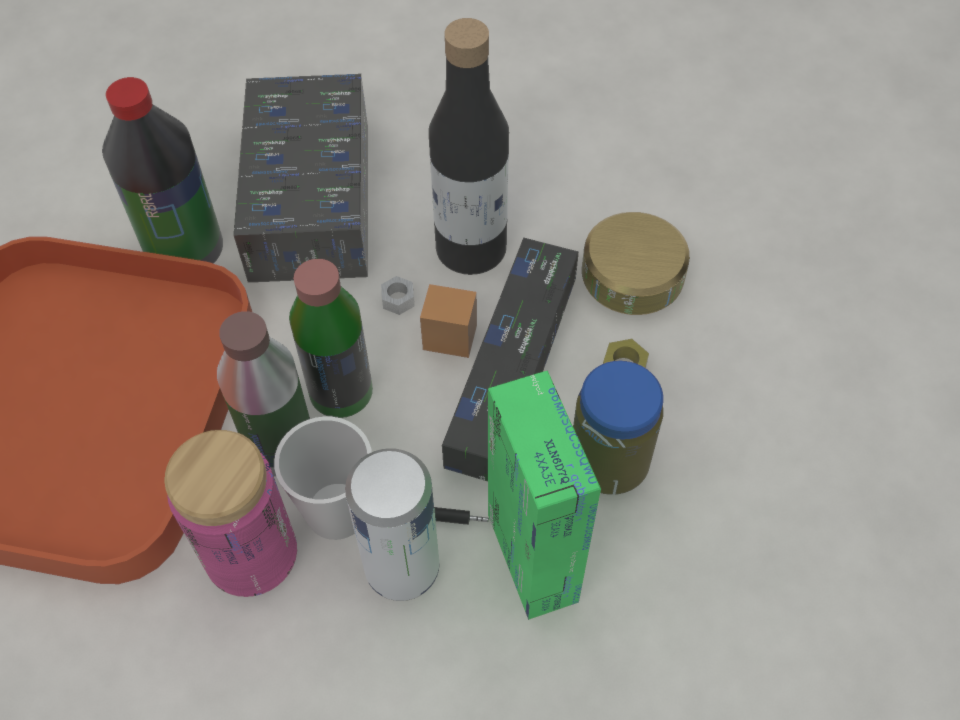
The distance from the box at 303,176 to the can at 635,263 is 28 cm.
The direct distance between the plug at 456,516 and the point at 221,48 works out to 54 cm.
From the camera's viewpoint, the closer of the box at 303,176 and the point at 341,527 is the point at 341,527.
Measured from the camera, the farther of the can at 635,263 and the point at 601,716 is the can at 635,263.
